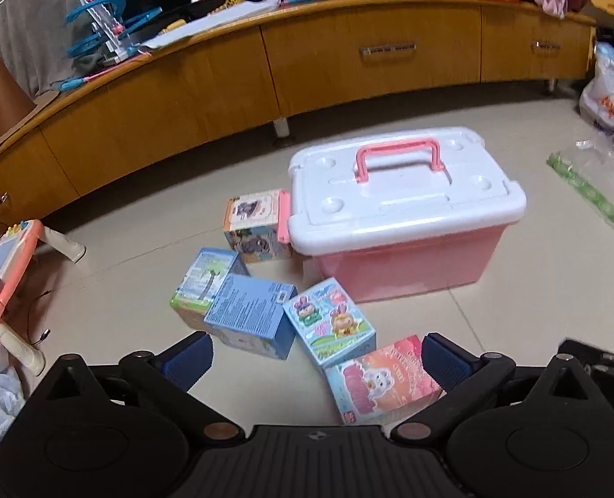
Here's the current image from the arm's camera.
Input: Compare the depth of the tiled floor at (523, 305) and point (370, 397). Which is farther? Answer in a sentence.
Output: That would be the tiled floor at (523, 305).
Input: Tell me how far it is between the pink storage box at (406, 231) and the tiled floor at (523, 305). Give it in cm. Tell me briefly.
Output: 25 centimetres
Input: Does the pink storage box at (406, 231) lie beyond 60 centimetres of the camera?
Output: No.
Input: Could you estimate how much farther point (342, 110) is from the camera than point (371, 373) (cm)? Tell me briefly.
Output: 58 centimetres farther.
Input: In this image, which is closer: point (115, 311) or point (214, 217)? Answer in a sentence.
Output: Point (115, 311) is in front.
